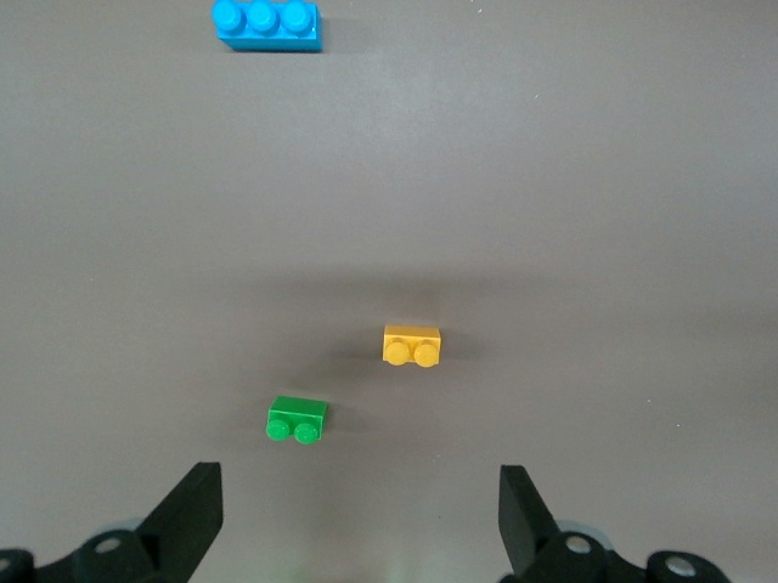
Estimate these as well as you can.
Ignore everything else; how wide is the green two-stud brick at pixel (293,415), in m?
Best guess: 0.064 m.
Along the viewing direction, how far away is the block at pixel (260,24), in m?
Close to 0.431 m.
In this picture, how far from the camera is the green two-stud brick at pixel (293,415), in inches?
Looks like 21.2 in.
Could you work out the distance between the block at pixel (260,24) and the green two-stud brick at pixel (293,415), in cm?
Straight line: 40.2 cm.
